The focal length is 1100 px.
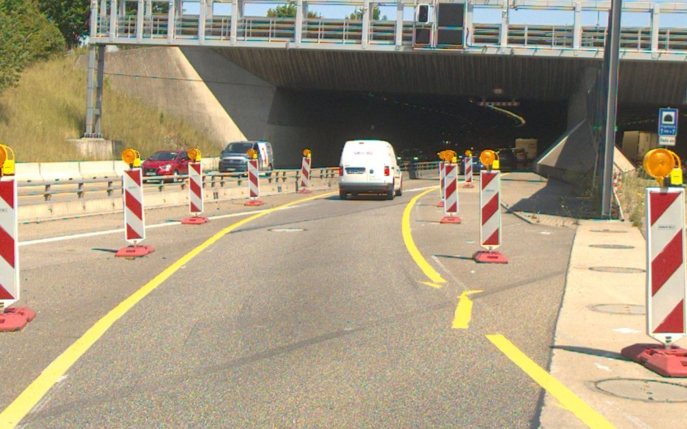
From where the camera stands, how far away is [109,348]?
8.44 m

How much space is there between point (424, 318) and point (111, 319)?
2850 mm

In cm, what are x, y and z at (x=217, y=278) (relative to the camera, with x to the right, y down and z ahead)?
(-152, 74, 1329)

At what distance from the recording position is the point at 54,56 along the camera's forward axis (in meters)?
71.4

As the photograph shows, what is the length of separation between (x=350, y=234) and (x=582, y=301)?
29.9 feet

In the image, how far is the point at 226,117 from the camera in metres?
78.9

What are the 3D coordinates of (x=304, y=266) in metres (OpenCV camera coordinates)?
(-0.53, 0.66, 14.79)

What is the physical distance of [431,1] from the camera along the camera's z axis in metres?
57.0

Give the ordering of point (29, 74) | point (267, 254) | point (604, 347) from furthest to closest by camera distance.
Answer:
point (29, 74) → point (267, 254) → point (604, 347)

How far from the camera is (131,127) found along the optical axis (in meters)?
69.1

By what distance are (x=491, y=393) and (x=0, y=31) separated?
63.2 meters

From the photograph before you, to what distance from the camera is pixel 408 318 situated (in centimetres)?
1033

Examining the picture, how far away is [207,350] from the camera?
8512mm

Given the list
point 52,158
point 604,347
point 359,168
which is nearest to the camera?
point 604,347

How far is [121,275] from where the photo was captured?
1363 cm

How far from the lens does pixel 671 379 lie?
26.1 ft

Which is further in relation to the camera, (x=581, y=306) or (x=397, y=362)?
(x=581, y=306)

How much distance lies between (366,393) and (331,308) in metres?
3.79

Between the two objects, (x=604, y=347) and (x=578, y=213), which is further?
(x=578, y=213)

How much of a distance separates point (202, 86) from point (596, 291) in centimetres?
6800

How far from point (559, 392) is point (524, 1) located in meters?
50.8

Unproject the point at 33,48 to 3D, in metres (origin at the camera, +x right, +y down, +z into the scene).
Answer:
(-19.46, -9.94, 68.00)

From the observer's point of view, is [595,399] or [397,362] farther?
[397,362]
